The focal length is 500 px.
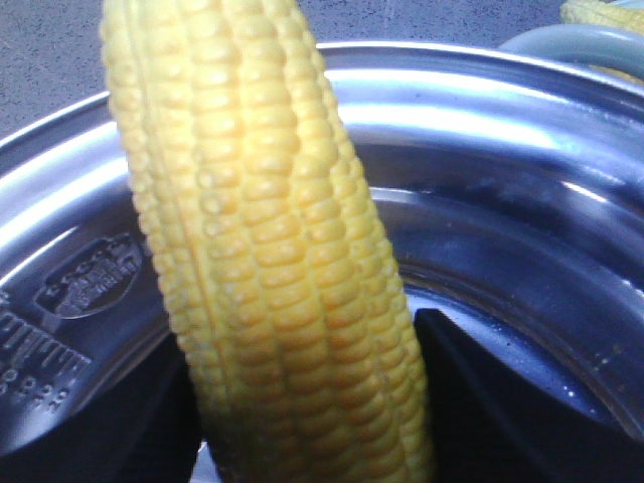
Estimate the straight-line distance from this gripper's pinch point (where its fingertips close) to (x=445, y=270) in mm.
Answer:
63

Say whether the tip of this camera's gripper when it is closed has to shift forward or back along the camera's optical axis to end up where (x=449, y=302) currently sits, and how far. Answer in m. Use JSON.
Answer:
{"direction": "forward", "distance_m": 0.046}

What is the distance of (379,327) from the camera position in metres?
0.088

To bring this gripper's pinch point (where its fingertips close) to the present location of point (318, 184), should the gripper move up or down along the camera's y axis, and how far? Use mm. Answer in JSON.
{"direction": "up", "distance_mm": 37}

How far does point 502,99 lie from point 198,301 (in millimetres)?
86

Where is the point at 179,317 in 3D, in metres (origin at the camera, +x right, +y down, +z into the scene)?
(-0.024, 0.017, 0.090)

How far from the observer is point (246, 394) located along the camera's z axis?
0.086m

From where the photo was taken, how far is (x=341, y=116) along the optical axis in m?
0.127

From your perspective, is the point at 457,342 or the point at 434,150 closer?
the point at 457,342

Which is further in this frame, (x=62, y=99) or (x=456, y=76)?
(x=62, y=99)

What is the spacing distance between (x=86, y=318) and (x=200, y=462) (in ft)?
0.166

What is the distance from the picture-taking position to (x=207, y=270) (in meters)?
0.084

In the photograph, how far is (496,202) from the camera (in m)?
0.140

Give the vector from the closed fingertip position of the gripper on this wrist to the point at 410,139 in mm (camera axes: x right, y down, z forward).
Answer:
(26, -52, 8)

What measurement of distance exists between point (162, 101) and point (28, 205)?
5.0 centimetres

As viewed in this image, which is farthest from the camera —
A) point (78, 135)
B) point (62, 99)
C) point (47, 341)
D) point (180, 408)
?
point (62, 99)

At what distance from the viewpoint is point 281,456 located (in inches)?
3.44

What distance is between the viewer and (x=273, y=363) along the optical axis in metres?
0.083

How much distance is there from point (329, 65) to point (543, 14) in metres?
0.258

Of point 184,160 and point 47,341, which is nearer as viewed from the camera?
point 184,160

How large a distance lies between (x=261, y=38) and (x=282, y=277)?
4.0 cm

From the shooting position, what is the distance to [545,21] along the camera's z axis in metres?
0.311

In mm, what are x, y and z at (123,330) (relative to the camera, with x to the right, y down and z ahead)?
(-53, 31, 141)

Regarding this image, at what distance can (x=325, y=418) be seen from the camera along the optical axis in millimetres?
85

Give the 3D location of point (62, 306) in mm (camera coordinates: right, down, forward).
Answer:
(-65, 22, 131)

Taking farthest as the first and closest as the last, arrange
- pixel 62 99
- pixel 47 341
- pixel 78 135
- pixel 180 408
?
pixel 62 99 > pixel 47 341 > pixel 78 135 > pixel 180 408
